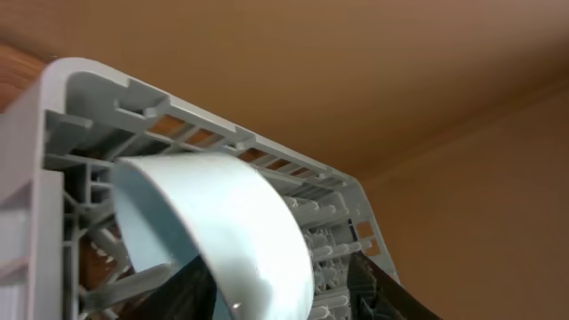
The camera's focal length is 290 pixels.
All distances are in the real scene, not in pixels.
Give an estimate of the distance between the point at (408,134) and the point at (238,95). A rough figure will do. It's about 379 mm.
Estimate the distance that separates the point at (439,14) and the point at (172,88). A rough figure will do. I get 297 mm.
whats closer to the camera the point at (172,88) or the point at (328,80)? The point at (172,88), I think.
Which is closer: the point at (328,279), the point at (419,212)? The point at (328,279) is in front.
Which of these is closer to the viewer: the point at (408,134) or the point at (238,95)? The point at (238,95) is closer.
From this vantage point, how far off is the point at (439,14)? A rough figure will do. That's 308 mm.
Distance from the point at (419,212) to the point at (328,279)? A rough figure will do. That's roughly 301 mm.
